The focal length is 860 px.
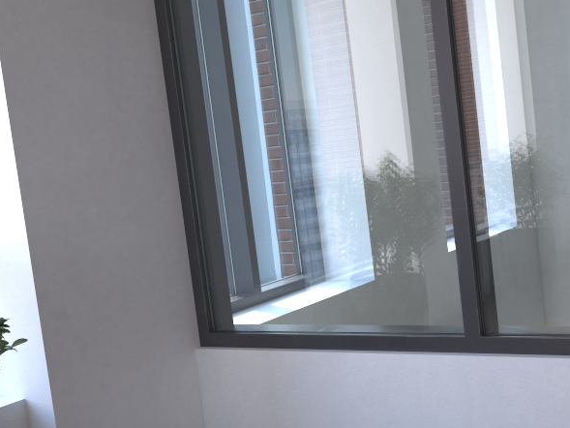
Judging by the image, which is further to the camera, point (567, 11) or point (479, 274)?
point (479, 274)

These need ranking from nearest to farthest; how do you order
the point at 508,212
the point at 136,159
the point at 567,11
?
the point at 567,11 → the point at 508,212 → the point at 136,159

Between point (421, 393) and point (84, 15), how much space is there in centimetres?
188

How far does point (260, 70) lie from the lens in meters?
3.37

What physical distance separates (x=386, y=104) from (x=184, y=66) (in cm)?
96

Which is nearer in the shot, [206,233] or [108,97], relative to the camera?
[108,97]

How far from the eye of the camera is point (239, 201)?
11.5 ft

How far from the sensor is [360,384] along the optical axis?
10.5 ft

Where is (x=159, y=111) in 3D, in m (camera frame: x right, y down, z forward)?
(-0.52, -0.42, 3.60)

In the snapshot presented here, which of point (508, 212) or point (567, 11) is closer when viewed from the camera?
point (567, 11)

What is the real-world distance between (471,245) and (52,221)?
4.87ft

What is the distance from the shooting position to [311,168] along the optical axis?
329 cm

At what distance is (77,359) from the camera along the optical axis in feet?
10.4

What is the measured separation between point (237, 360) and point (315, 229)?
2.18ft

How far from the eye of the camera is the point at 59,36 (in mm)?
3210

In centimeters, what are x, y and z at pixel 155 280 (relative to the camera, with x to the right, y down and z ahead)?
(-52, 27, 351)

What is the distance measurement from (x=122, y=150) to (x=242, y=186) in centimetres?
49

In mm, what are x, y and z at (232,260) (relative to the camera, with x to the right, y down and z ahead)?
(-215, 195, 3568)

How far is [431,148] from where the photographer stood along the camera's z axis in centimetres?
298

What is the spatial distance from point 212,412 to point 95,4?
1.72 metres

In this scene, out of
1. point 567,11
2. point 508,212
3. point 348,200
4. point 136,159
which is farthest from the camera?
point 136,159

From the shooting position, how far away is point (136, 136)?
11.4 ft

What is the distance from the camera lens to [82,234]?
3.23 metres
